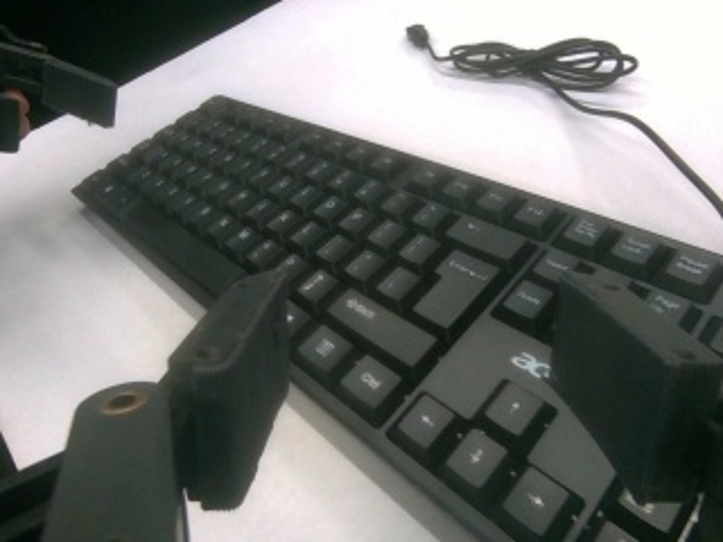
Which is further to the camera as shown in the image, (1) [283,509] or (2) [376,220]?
(2) [376,220]

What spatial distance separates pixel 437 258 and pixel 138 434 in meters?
0.152

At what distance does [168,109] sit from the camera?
43.1cm

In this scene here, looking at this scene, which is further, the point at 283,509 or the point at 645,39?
the point at 645,39

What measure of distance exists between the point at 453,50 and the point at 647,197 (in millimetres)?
198

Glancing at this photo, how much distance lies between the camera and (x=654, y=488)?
67 millimetres

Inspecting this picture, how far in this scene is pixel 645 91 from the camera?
0.927ft

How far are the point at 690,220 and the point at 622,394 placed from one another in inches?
6.93

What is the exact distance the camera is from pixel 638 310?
0.072 meters

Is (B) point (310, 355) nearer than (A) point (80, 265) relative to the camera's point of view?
Yes

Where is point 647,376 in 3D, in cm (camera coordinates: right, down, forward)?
(3.8, 1.4, 6.4)

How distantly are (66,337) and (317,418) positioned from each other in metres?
0.151

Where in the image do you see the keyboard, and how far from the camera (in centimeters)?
(387, 247), 20.9 centimeters

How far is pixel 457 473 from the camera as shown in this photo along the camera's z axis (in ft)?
0.456

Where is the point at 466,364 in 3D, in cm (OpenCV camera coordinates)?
(3.5, 3.2, 16.4)

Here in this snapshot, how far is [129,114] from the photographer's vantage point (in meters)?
0.443

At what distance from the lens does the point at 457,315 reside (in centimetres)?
17.6

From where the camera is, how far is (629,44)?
1.069 feet
